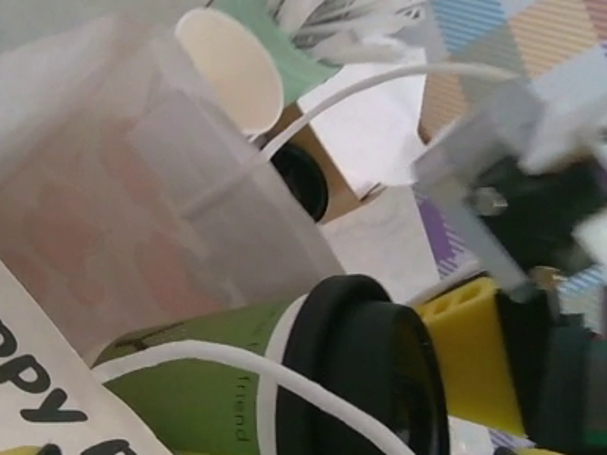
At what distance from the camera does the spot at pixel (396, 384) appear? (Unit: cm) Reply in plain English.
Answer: About 17.4 cm.
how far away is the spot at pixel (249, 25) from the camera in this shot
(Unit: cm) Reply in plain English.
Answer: Depth: 45.6 cm.
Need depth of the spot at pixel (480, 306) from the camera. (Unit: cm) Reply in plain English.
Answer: Maybe 20.7 cm.
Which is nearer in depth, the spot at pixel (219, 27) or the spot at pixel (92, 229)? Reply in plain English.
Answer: Going with the spot at pixel (92, 229).
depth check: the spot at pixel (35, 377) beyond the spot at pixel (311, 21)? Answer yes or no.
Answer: no
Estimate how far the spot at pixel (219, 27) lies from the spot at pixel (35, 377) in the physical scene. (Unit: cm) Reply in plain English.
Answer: 31.2 cm
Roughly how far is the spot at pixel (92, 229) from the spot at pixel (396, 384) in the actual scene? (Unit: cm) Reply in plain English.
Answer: About 15.7 cm, straight-line.
